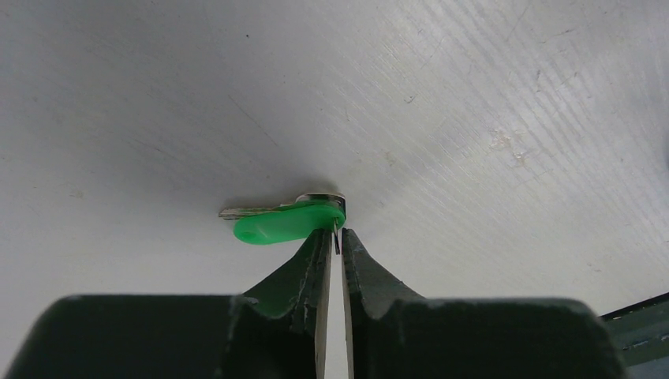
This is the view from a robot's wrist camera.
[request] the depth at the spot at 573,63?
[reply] 10.4 centimetres
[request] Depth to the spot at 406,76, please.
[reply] 10.4 centimetres
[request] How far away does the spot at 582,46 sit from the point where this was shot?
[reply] 10.0 centimetres
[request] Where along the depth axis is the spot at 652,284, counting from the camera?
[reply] 21.3 centimetres
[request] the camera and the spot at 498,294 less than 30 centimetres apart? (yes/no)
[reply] yes
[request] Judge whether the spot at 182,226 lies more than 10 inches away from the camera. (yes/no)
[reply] no
